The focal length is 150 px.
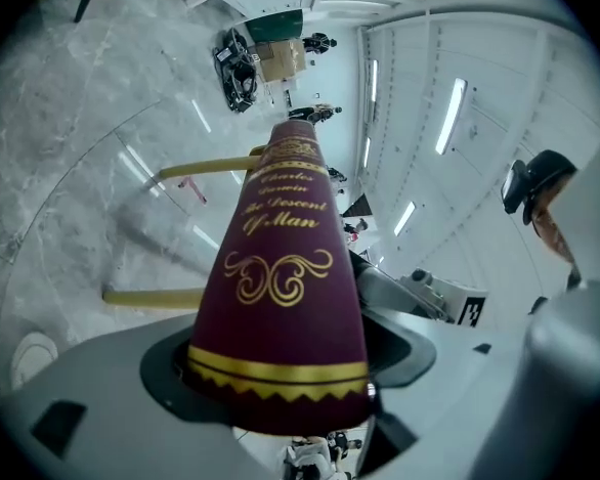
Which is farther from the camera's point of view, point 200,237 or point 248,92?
point 248,92

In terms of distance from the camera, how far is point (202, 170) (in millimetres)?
359

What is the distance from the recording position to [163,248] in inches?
15.95

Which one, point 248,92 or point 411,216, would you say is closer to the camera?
point 248,92

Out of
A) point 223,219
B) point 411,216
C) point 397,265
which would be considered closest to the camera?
point 223,219

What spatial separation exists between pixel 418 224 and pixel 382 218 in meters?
1.942

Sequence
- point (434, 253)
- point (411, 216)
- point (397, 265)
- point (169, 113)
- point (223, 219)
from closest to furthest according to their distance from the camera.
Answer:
point (169, 113)
point (223, 219)
point (434, 253)
point (411, 216)
point (397, 265)

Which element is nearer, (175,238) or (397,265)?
(175,238)

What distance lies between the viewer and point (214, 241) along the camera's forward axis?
688 mm

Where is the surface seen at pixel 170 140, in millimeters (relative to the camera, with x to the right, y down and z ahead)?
(-482, -370, 399)

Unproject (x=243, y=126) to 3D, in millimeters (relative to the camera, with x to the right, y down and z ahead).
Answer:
(-449, -913, 1007)

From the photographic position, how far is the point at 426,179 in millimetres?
2550

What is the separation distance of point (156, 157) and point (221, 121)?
57.3 centimetres

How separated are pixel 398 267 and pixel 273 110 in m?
4.809

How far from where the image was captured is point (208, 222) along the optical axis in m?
0.650

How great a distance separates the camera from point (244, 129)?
3.354 feet

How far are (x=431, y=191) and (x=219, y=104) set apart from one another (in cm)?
358.7

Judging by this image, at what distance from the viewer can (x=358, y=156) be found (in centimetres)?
518.8

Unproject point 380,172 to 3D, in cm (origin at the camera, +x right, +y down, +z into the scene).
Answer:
(273.1, -225.1, 461.1)

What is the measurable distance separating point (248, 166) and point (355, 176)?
6.223 meters

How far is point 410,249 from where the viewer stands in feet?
11.354

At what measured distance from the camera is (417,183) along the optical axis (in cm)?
289.1

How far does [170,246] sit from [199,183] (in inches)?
12.42
